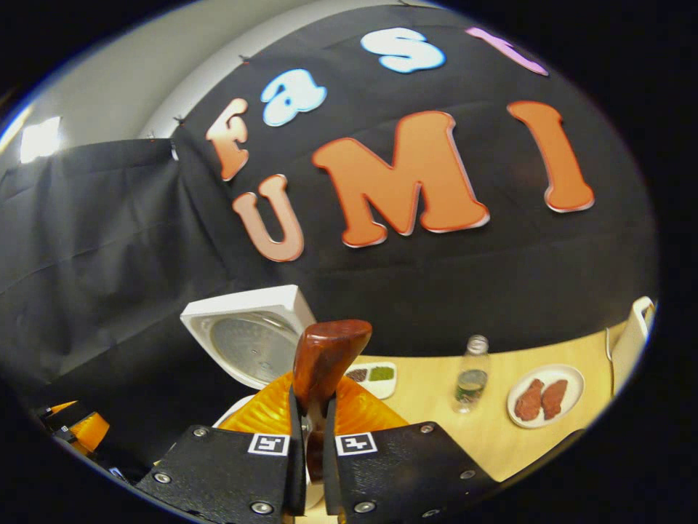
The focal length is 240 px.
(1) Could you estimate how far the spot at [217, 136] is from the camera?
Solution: roughly 642 millimetres
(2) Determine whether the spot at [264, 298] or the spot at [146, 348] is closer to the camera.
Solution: the spot at [264, 298]
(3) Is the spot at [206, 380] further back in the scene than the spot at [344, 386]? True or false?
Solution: true
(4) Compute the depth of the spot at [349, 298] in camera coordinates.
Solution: roughly 666 millimetres
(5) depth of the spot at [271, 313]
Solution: roughly 255 millimetres
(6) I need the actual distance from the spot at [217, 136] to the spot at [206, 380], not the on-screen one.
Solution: roughly 1233 millimetres
